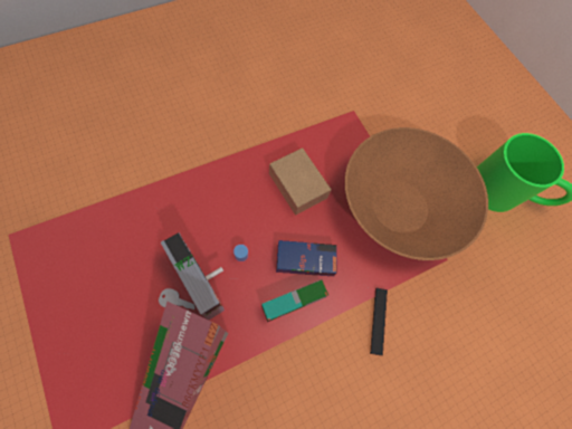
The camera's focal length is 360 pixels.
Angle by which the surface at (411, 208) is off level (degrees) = 0
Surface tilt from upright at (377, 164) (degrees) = 44
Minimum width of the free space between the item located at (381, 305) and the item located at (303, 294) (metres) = 0.06
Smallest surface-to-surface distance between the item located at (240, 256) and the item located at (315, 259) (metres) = 0.04
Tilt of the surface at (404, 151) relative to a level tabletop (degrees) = 48
